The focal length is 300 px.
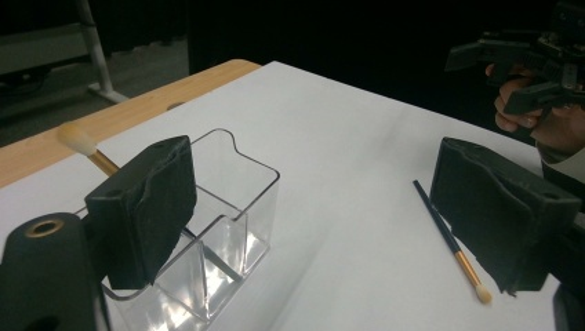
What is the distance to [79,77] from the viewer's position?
72.64 inches

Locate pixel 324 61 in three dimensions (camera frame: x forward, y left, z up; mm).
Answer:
(1110, -120, 387)

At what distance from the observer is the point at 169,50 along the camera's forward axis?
7.831 ft

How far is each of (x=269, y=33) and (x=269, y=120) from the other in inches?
36.29

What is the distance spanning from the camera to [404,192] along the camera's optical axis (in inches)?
14.00

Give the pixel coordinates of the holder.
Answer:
(235, 207)

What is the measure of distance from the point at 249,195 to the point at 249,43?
124.3cm

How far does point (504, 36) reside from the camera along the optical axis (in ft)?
1.070

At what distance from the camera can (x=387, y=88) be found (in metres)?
0.979

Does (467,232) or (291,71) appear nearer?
(467,232)

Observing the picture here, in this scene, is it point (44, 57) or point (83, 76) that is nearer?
point (44, 57)

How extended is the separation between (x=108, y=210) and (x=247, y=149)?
0.326 m

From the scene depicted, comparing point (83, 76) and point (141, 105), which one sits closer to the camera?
point (141, 105)

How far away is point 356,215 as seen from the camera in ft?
1.040

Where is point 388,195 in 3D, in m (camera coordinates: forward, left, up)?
(0.348, -0.111, -0.034)

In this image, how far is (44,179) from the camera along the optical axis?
303 millimetres

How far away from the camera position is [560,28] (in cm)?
29.4

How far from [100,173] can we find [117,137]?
0.070 meters
